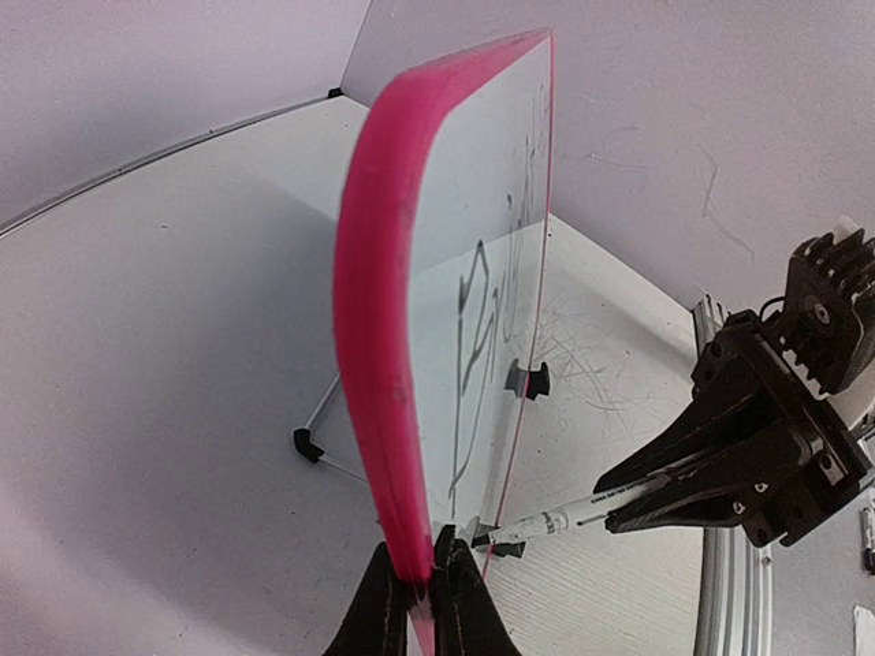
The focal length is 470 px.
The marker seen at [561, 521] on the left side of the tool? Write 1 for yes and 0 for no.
0

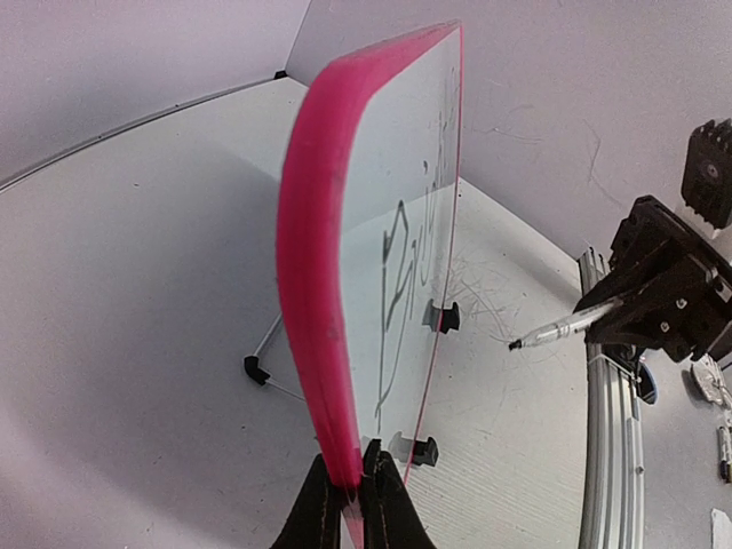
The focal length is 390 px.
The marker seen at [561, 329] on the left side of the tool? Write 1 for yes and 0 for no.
0

